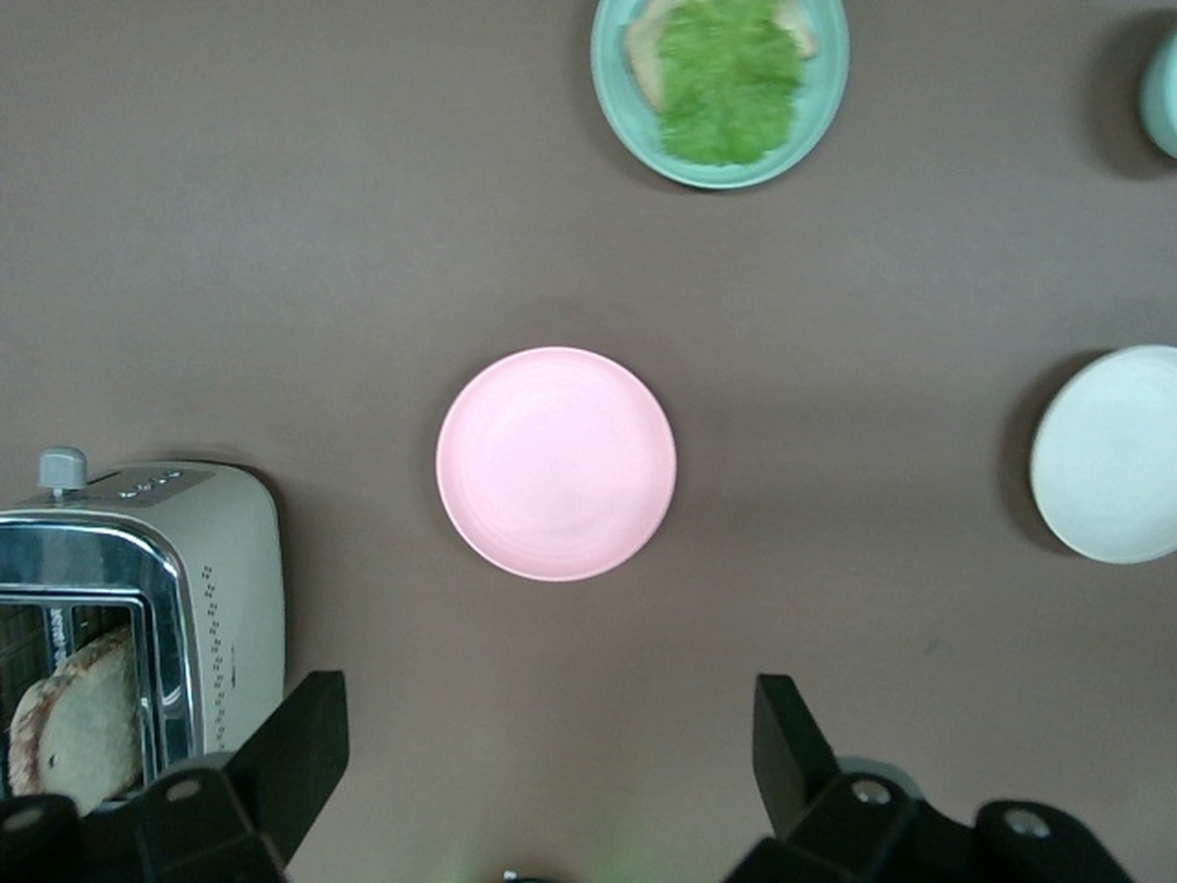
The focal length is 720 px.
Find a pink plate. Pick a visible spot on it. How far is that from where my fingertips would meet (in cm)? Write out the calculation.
Where the fingertips would meet: pixel (549, 719), depth: about 16.4 cm
Pink plate: pixel (558, 442), depth: about 60.7 cm
Forward = object depth - fingertip depth = 60.7 - 16.4 = 44.3 cm
Right of the fingertips: about -2.0 cm
Down from the fingertips: about -6.8 cm
Straight-line distance = sqrt(forward^2 + right^2 + down^2) = sqrt(44.3^2 + (-2.0)^2 + (-6.8)^2) = 44.9 cm
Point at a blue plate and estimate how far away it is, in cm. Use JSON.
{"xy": [631, 118], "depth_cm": 55.2}
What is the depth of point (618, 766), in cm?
67.1
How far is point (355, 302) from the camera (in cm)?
57.8
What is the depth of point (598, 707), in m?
0.66
